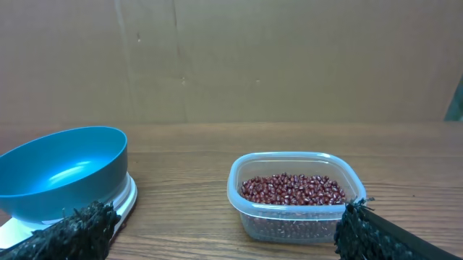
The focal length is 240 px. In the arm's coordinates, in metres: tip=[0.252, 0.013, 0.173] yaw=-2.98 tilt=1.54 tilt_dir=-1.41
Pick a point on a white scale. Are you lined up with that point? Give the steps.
White scale: pixel (17, 230)
Where the gripper would land if lowered straight down: below the image
Error right in the image ≈ -0.285 m
Error up in the image ≈ 0.144 m
Image right, in the arm's axes = (cos(yaw), sin(yaw)) = (cos(-2.98), sin(-2.98)) = (-0.987, -0.161)
Image up, in the arm's axes = (-sin(yaw), cos(yaw)) = (0.161, -0.987)
Move = error right × image right + error up × image up = -0.285 × (-0.987, -0.161) + 0.144 × (0.161, -0.987) = (0.304, -0.096) m
Target = tip + move = (0.252, 0.013) + (0.304, -0.096) = (0.556, -0.083) m
Length of the move = √(0.304² + (-0.096)²) = 0.319 m
Lined up (within 0.02 m)? 0.319 ≥ 0.02, so no
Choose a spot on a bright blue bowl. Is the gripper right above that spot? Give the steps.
Bright blue bowl: pixel (63, 170)
Where the gripper would land if lowered straight down: below the image
Error right in the image ≈ -0.273 m
Error up in the image ≈ 0.234 m
Image right, in the arm's axes = (cos(yaw), sin(yaw)) = (cos(-2.98), sin(-2.98)) = (-0.987, -0.161)
Image up, in the arm's axes = (-sin(yaw), cos(yaw)) = (0.161, -0.987)
Move = error right × image right + error up × image up = -0.273 × (-0.987, -0.161) + 0.234 × (0.161, -0.987) = (0.307, -0.187) m
Target = tip + move = (0.252, 0.013) + (0.307, -0.187) = (0.559, -0.174) m
Length of the move = √(0.307² + (-0.187)²) = 0.359 m
Lined up (within 0.02 m)? 0.359 ≥ 0.02, so no
